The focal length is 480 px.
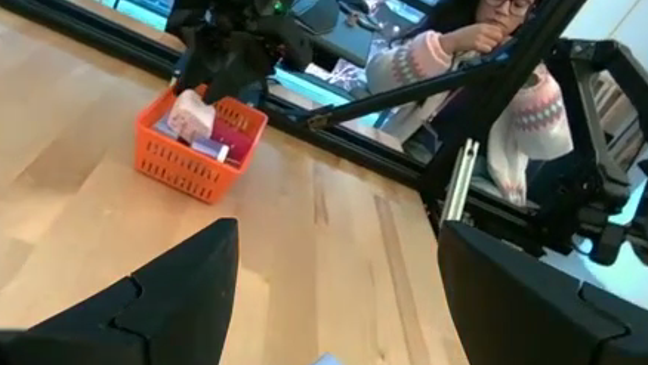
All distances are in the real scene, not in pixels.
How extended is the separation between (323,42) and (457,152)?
1.354 ft

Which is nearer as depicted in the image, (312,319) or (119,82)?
(312,319)

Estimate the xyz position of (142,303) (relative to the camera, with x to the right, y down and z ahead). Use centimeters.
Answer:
(-2.5, 1.7, 6.6)

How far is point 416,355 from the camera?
46.5 centimetres

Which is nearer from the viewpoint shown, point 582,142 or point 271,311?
point 271,311

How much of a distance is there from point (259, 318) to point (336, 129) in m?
0.41

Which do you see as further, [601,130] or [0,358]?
[601,130]

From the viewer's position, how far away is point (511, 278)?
7.8 cm

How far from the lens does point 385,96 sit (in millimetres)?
689

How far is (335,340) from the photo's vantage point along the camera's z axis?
42.4 centimetres

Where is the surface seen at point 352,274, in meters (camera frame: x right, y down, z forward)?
(0.029, 0.096, 0.514)

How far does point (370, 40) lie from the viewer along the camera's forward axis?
3.908 ft

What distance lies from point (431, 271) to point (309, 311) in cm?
21.7

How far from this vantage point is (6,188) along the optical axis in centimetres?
36.9

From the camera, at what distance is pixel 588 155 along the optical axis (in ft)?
2.49

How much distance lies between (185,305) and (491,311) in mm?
51

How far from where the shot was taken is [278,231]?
0.51 meters
